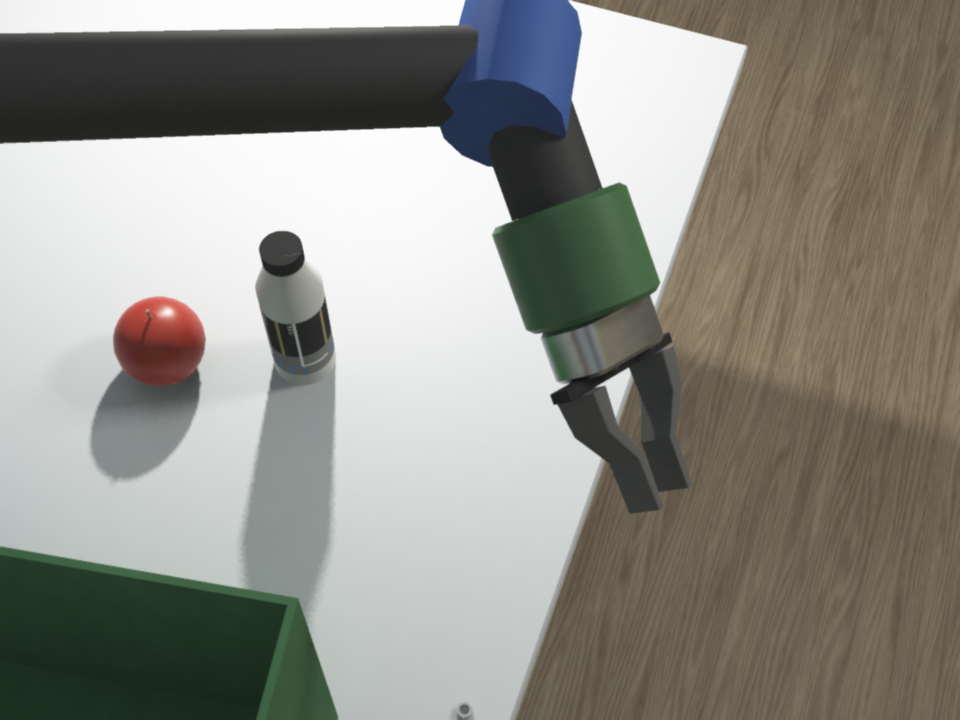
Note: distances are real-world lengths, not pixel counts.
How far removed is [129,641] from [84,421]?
24.8 centimetres

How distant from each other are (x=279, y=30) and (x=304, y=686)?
0.35 meters

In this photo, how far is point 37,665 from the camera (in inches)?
32.80

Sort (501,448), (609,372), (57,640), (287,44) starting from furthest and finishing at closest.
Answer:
(501,448)
(57,640)
(609,372)
(287,44)

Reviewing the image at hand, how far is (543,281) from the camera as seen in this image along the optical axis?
0.62 meters

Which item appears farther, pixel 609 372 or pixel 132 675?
pixel 132 675

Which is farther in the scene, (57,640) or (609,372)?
(57,640)

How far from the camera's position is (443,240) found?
3.383 feet

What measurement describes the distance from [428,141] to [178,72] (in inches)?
20.74

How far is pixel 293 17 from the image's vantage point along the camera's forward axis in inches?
45.93

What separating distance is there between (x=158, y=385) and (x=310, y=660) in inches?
12.50

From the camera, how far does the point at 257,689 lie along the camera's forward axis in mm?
785

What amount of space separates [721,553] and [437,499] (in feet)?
2.56

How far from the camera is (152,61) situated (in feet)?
1.87

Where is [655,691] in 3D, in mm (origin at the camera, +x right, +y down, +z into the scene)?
(212, 400, 1503)

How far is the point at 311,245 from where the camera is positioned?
40.47 inches

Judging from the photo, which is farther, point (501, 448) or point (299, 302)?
point (501, 448)

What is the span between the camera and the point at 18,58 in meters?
0.56

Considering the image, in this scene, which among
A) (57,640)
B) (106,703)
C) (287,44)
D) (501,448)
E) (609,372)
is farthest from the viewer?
(501,448)

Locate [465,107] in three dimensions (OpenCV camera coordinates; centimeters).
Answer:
(-0.7, -12.4, 60.9)

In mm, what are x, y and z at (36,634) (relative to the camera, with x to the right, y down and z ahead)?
(-274, 169, 768)

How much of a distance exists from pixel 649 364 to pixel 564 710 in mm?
920

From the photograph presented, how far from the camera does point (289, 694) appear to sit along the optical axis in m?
0.65
